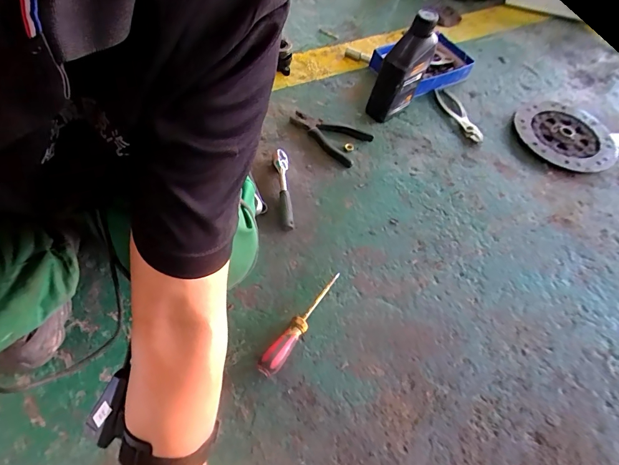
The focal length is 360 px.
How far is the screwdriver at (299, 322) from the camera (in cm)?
60.5
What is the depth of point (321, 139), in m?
0.815
